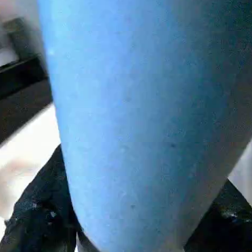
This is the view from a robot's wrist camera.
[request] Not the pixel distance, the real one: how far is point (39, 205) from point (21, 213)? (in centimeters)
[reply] 0.6 cm
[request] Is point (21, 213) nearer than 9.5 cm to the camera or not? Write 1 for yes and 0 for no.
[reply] 1
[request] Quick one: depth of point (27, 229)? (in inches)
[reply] 2.2 in
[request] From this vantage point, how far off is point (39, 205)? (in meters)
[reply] 0.062 m
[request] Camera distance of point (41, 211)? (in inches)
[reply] 2.4 in
